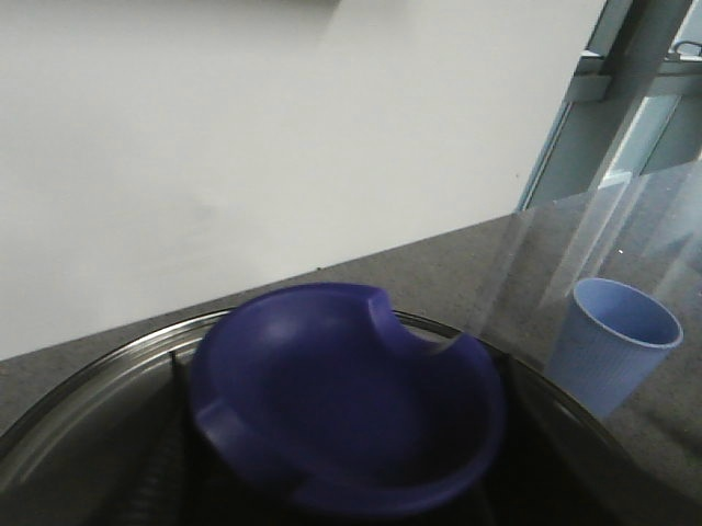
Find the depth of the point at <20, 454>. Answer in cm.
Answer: 15.3 cm
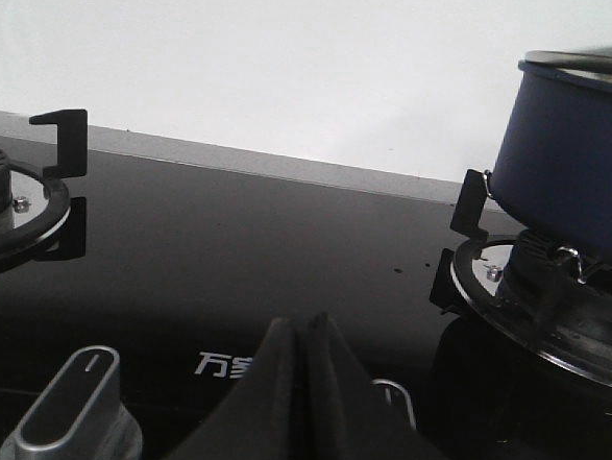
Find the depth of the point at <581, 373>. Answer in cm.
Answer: 27.7 cm
